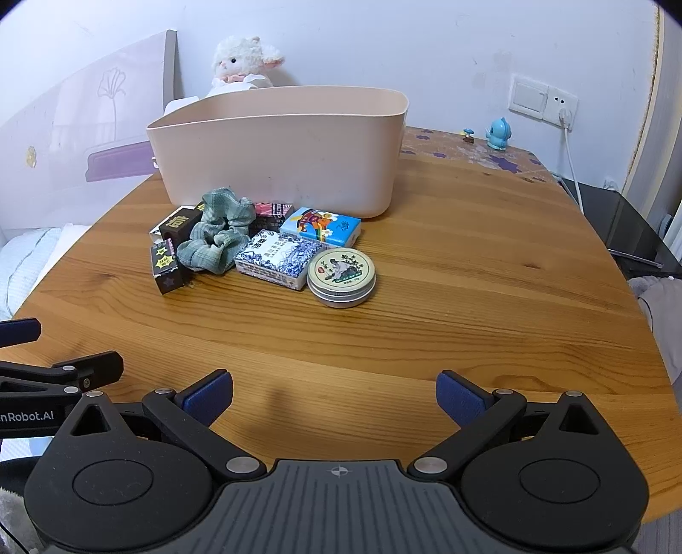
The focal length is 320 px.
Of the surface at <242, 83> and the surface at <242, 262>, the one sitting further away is the surface at <242, 83>.
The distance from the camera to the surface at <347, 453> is 171 millimetres.
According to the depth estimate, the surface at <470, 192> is 403 millimetres from the camera.
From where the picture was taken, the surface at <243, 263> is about 263 millimetres away.
